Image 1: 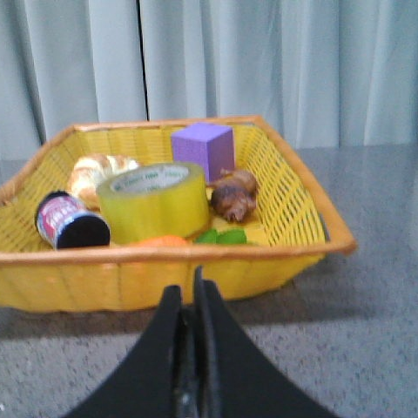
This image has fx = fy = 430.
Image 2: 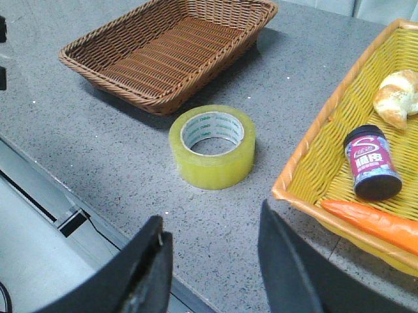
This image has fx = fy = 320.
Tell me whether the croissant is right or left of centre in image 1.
Left.
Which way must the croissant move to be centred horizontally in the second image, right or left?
Left.
